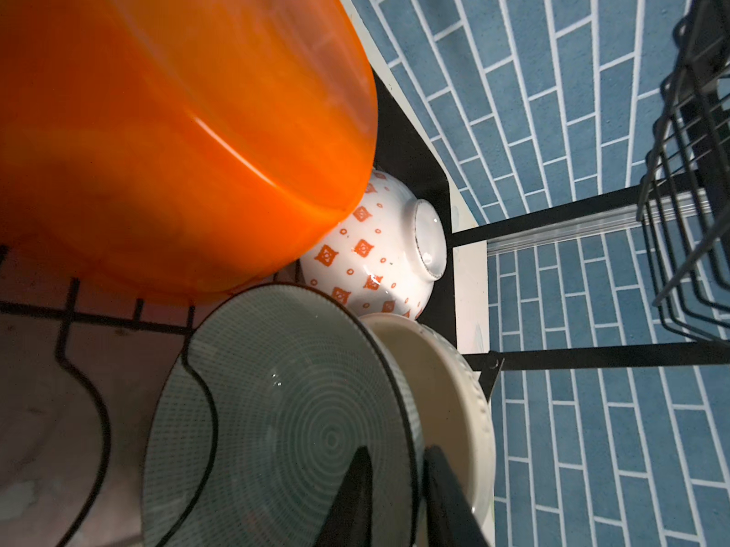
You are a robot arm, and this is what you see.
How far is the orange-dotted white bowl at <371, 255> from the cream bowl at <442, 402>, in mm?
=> ~81 mm
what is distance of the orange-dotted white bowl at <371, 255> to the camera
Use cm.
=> ~17.2 cm
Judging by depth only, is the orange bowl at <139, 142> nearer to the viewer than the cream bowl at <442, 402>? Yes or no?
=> yes
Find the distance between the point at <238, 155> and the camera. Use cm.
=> ~7.0 cm
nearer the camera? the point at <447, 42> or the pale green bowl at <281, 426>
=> the pale green bowl at <281, 426>
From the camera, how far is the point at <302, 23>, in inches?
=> ~3.7 in
